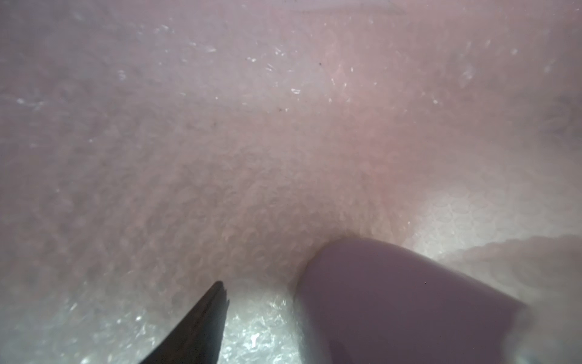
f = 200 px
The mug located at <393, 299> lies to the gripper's right.
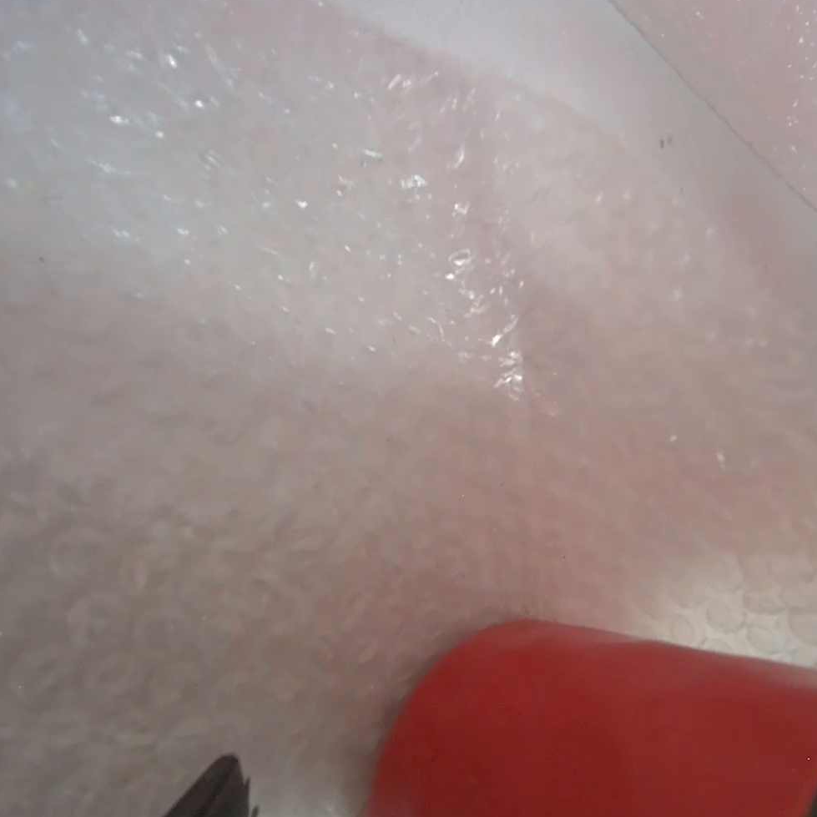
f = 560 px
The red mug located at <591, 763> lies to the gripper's right.
